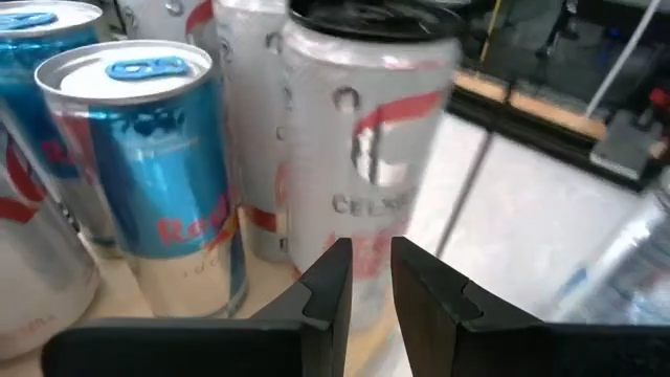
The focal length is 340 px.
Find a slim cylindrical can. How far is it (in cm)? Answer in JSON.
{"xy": [138, 118], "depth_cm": 10.1}
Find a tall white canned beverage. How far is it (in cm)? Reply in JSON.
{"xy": [249, 20], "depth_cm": 12.7}
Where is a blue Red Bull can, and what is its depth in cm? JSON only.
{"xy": [47, 27], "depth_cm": 13.9}
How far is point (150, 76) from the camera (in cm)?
11.2
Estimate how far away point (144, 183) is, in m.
0.114
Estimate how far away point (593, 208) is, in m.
0.364
